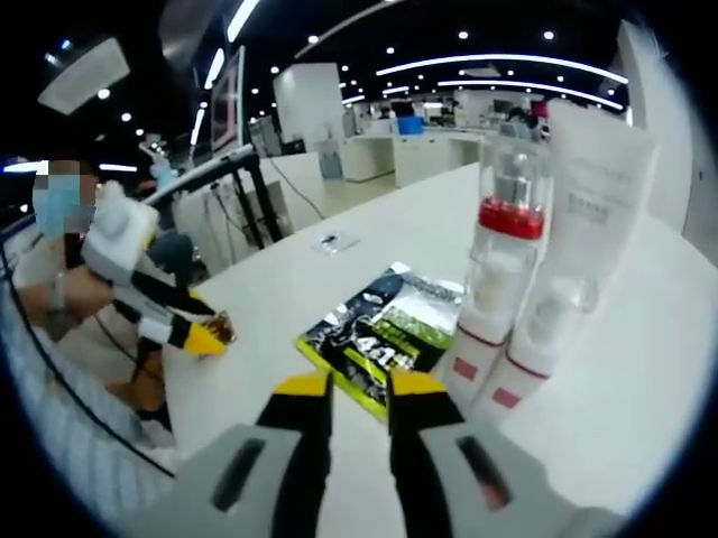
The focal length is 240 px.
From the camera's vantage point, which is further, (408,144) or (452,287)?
(408,144)

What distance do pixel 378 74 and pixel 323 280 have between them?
5.71 m

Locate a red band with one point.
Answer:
(511, 231)

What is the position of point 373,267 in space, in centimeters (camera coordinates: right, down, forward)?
(1.8, -0.2, 31.9)

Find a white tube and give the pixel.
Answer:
(599,179)

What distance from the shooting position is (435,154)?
2.23 m

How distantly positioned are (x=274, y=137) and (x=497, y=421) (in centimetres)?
489.3

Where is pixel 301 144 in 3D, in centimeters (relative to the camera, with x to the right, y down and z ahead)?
(-98.0, -209.0, 347.0)

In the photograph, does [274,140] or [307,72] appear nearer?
[307,72]

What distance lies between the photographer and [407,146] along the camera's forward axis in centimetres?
244.3

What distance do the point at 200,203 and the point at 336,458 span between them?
1.66m

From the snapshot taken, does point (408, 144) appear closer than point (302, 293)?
No

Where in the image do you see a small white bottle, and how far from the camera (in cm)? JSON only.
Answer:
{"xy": [539, 336], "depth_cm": 7.3}

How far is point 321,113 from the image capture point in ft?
10.87

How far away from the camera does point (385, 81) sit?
4.06 meters

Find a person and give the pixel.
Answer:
[66, 280]

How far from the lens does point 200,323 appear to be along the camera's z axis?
0.845 feet

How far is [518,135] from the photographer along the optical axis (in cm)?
213.6

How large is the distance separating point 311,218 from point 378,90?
425.8 centimetres

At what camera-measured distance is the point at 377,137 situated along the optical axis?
265.8cm

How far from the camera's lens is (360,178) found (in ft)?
11.05
